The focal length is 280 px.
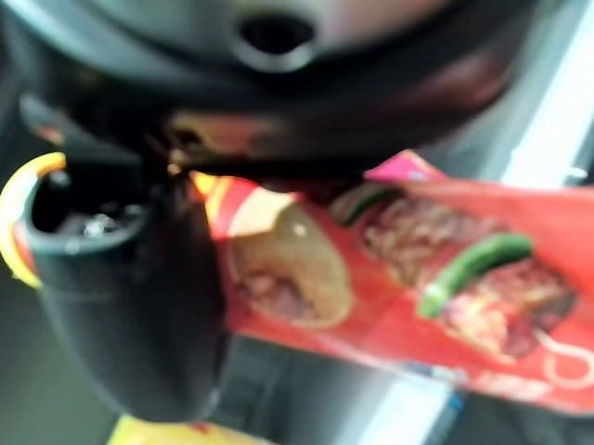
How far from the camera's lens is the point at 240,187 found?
88 millimetres

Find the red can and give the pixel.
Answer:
(436, 278)

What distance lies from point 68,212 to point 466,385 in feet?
0.364

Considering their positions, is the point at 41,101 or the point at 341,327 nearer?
the point at 41,101

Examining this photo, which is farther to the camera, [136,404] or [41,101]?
[136,404]

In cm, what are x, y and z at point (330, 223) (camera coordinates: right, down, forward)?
(1.0, -0.2, 8.2)

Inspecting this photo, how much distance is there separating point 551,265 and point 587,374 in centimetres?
2.9

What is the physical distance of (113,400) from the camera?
0.076 metres

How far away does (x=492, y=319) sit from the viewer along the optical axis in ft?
0.234

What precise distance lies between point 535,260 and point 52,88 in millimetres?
109

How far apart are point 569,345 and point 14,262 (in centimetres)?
17.7

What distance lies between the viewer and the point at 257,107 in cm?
4.8

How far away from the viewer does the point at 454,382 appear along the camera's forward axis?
81mm

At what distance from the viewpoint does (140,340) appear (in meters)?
0.066

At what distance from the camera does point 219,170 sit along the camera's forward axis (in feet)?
0.222

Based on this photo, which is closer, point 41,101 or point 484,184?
point 41,101

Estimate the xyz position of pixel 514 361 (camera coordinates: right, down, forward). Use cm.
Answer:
(5.7, 3.3, 7.2)

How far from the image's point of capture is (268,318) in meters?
0.087
